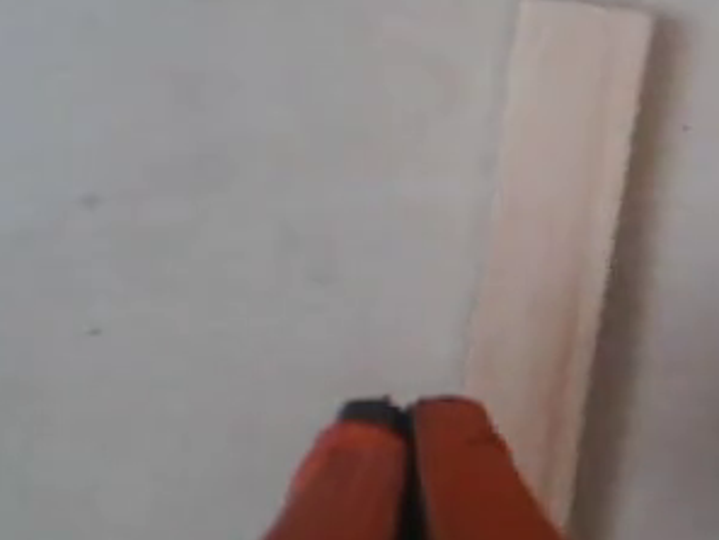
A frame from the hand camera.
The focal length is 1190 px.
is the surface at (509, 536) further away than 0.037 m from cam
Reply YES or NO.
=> YES
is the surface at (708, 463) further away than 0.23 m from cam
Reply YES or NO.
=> NO
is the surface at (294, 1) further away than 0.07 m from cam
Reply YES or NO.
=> YES
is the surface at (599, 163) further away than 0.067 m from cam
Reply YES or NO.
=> YES
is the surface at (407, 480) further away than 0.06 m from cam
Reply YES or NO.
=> YES
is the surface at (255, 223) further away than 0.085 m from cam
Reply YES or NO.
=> YES
